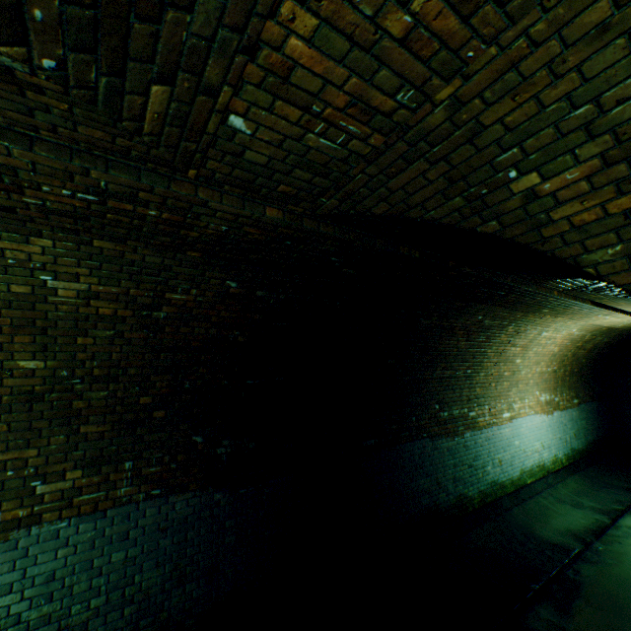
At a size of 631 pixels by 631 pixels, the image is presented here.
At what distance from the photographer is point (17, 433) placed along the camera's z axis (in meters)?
3.13

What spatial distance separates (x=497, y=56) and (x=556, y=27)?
20 centimetres

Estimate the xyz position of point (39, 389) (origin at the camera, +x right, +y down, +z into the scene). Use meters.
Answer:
(-2.77, 0.75, 3.17)

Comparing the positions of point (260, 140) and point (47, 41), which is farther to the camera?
point (260, 140)

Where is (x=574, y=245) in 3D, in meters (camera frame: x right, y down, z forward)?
(1.59, -0.43, 1.93)

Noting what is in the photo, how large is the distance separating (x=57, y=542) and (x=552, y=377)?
12.5 metres

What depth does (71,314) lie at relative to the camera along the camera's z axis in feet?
9.89

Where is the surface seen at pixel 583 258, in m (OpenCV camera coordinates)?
(1.66, -0.35, 1.95)

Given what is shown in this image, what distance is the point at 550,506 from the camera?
25.8 feet

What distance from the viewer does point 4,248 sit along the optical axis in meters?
2.41

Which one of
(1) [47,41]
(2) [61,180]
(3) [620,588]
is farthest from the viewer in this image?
(3) [620,588]

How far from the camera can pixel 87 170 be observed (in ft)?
5.53

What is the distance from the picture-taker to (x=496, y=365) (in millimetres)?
8070

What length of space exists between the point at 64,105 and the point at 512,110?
201 cm

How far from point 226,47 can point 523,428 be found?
35.0 feet

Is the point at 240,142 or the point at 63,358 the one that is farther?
the point at 63,358

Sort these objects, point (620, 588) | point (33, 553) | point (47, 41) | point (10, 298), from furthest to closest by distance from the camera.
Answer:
1. point (620, 588)
2. point (33, 553)
3. point (10, 298)
4. point (47, 41)

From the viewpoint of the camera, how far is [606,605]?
4.86 metres

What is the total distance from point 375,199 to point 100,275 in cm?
250

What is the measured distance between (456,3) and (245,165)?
121 centimetres

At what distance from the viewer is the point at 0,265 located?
98.7 inches

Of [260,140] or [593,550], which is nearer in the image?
[260,140]

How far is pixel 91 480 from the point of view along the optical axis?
343 cm
